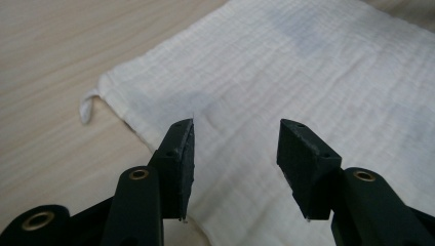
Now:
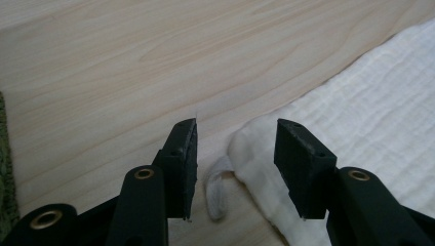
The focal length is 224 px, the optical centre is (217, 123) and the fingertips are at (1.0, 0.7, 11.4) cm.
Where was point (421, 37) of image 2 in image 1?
[240, 5]
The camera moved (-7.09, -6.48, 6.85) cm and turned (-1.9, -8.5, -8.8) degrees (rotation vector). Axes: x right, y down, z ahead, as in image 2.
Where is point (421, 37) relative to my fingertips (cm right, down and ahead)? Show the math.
Match in image 1: (240, 5)
Lens distortion: small
Without the rotation = (240, 5) rotated by (1.9, 8.5, 8.8) degrees = (295, -1)
Disparity in x = 295 - 421 = -126 px
Pixels from centre = 295 - 217 = 78 px
Depth = (focal length · move right - pixels from centre · move ahead) / disparity = (224 · (-7.09) - 78 · 6.85) / (-126) = (-1588.16 - 534.3) / (-126) = -2122.46 / (-126) = 16.8 cm
Right of the camera = (x - centre x) · depth / focal length = (421 - 217) · 16.8 / 224 = 15.3 cm
Down from the camera = (y - centre y) · depth / focal length = (37 - 123) · 16.8 / 224 = -6.5 cm
Offset = (right, down, depth) - fingertips = (15.3, -6.5, 16.8) - (1.0, 0.7, 11.4) = (14.3, -7.2, 5.4) cm
If I closed now, would that point be between the fingertips? no
